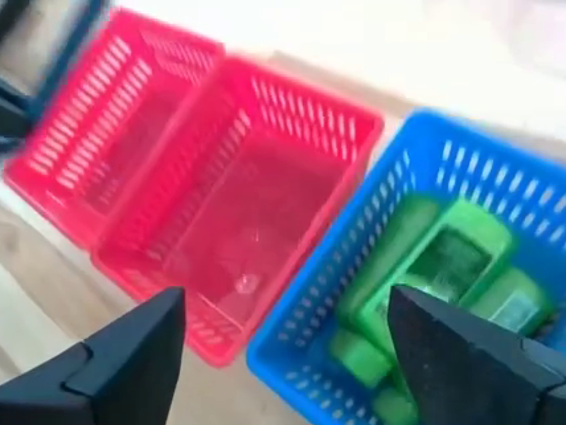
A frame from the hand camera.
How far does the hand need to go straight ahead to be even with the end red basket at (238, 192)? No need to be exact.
0.19 m.

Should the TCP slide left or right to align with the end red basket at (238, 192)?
Left.

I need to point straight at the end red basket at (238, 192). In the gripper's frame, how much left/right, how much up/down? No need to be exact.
Left by 0.02 m / down by 0.02 m.

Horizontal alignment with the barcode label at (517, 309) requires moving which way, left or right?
Right.

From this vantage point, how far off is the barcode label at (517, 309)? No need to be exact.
0.20 m.

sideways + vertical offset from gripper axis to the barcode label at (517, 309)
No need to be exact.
Right by 0.11 m / down by 0.04 m.

